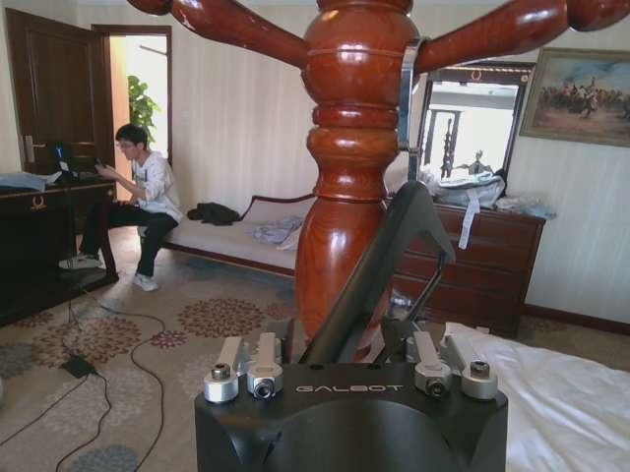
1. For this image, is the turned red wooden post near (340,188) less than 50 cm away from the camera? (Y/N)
Y
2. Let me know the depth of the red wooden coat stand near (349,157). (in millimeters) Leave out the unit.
280
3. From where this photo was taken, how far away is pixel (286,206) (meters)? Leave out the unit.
3.539
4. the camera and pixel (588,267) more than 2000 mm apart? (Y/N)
Y
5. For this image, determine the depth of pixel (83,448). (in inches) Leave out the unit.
60.4
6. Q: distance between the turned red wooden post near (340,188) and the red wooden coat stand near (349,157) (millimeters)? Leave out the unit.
25
